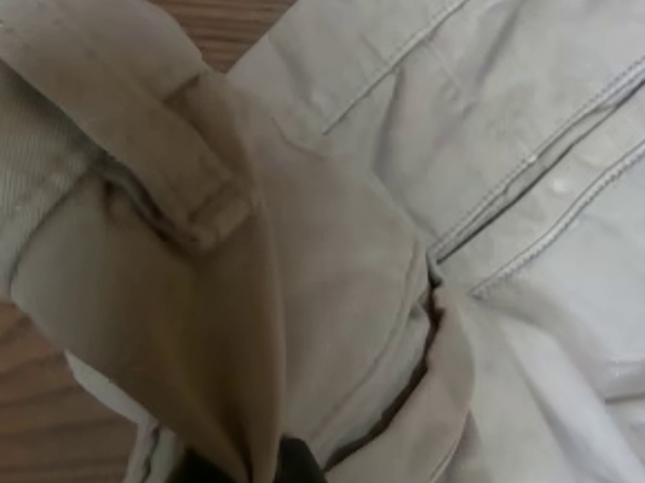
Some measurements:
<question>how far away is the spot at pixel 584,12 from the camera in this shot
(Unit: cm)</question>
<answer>25.0</answer>
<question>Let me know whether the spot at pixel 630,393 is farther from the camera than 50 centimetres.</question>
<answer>no</answer>
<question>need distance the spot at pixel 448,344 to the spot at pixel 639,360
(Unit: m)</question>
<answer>0.066</answer>
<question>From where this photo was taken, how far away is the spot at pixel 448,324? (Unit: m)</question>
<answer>0.256</answer>
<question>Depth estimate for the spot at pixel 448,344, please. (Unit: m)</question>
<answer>0.256</answer>
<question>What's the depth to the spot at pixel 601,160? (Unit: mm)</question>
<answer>252</answer>
